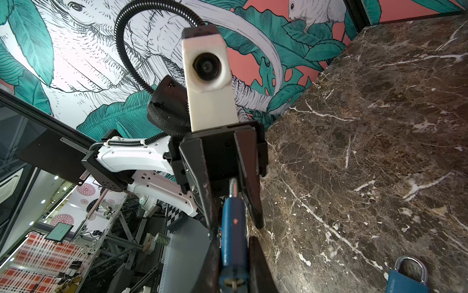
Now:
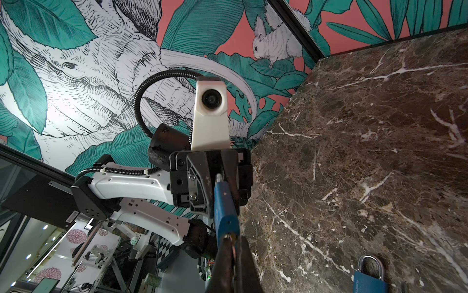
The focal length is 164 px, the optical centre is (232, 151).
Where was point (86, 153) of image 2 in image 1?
[97, 112]
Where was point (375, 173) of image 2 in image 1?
[427, 171]
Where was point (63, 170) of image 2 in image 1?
[75, 127]
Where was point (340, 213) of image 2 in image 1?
[376, 208]
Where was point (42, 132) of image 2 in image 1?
[51, 85]
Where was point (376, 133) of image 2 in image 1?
[435, 124]
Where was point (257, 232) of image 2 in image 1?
[273, 212]
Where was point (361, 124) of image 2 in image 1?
[415, 112]
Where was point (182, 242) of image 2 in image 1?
[196, 213]
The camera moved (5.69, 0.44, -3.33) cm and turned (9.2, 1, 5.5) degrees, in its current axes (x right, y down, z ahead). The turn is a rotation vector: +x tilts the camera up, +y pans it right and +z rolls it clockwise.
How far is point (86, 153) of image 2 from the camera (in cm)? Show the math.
In image 1: (97, 112)
Lens distortion: small
Corrected for the turn = (97, 112) rotated by (-9.2, -1, -5.5) degrees = (93, 152)
Disparity in x = 93 - 86 = 7 px, too small to triangulate
Estimated depth: about 66.4 cm
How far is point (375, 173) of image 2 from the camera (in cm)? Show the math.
In image 1: (427, 171)
Lens distortion: small
Corrected for the turn = (427, 171) rotated by (-9.2, -1, -5.5) degrees = (427, 179)
Disparity in x = 427 - 375 = 52 px
Pixels from centre = 427 - 232 = 195 px
Depth = (focal length * move right - pixels from centre * move ahead) / disparity = (164 * 5.69 - 195 * (-3.33)) / 52 = (933.16 - (-649.35)) / 52 = 1582.51 / 52 = 30.4 cm
